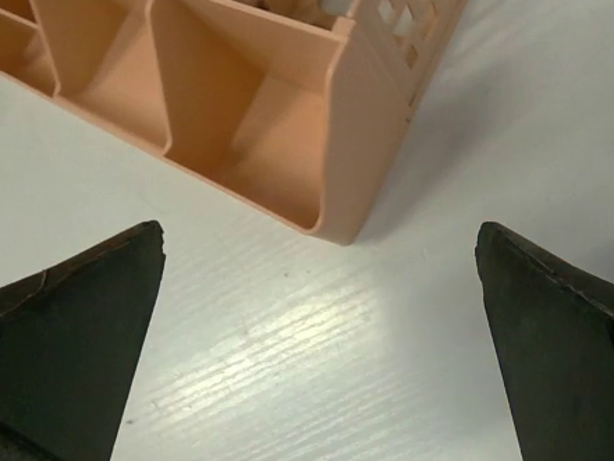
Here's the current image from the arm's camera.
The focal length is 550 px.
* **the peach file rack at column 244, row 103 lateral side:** left
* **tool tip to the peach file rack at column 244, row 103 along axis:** 11.3 cm
